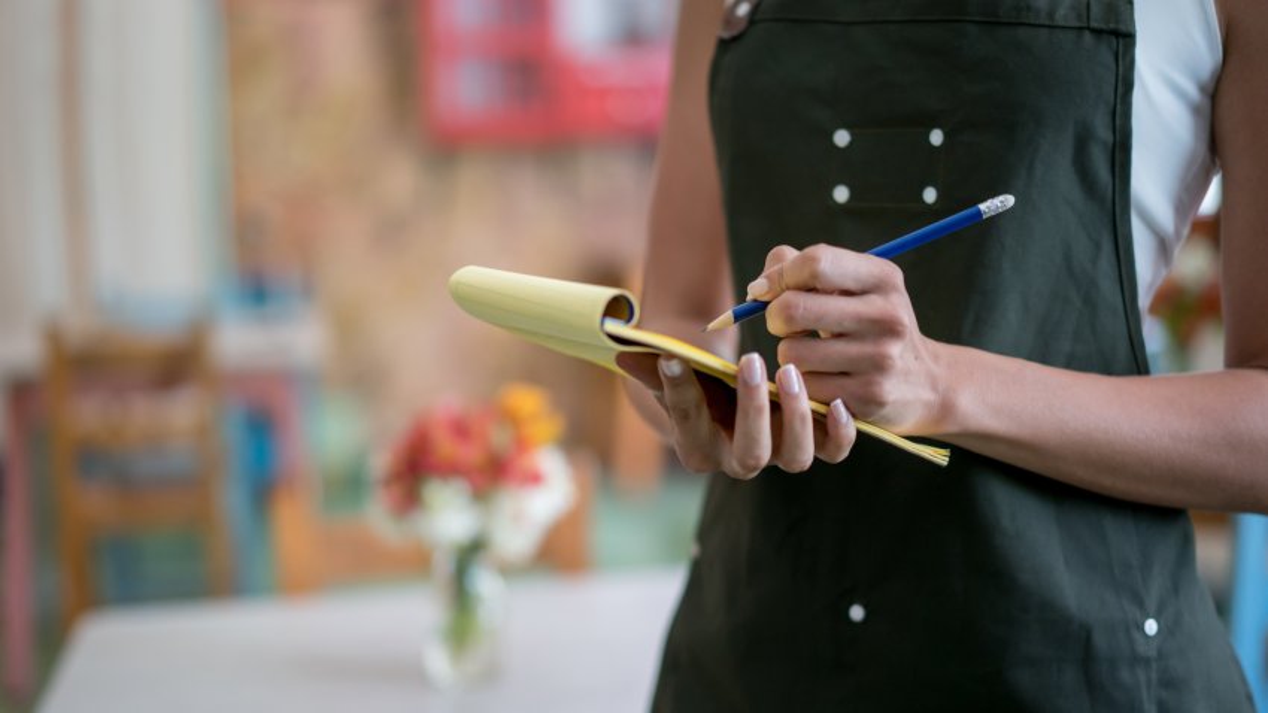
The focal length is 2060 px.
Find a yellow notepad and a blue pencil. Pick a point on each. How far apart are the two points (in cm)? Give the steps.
Yellow notepad: pixel (606, 328), depth ≈ 89.6 cm
Blue pencil: pixel (886, 251), depth ≈ 93.4 cm
Gap in the image plane ≈ 13.1 cm
Depth gap = 93.4 − 89.6 = 3.8 cm
Total distance = √(gap in the image plane² + depth gap²) = √(13.1² + 3.8²) = 13.6 cm
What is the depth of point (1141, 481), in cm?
98.8
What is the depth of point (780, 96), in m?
1.068
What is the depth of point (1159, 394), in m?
0.981
